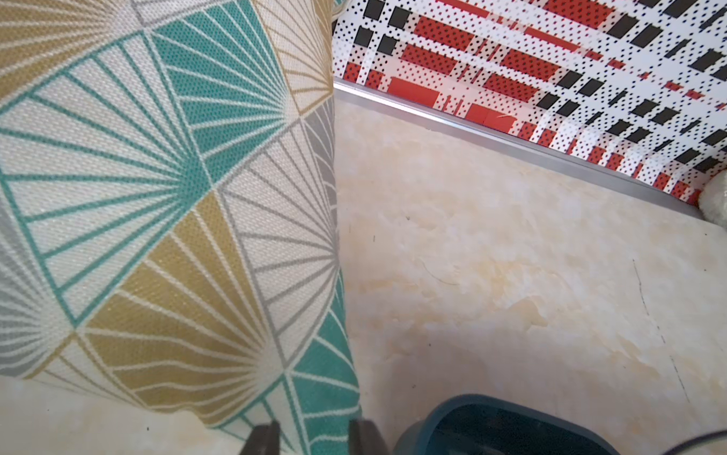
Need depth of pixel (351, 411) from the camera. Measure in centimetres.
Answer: 16.7
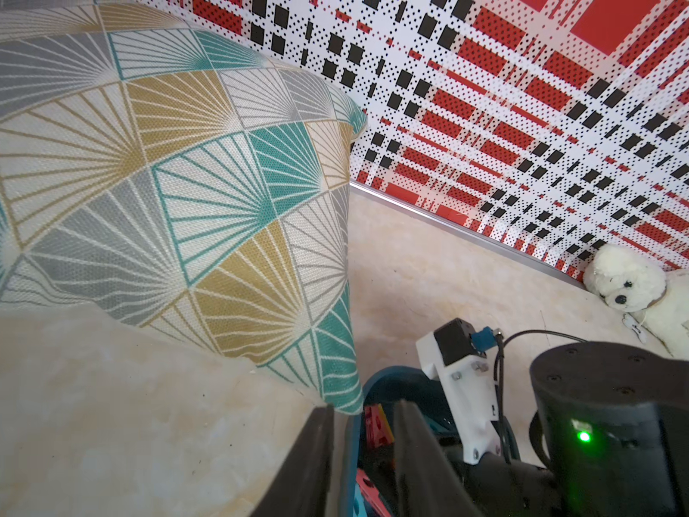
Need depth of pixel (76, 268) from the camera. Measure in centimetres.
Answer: 17.2
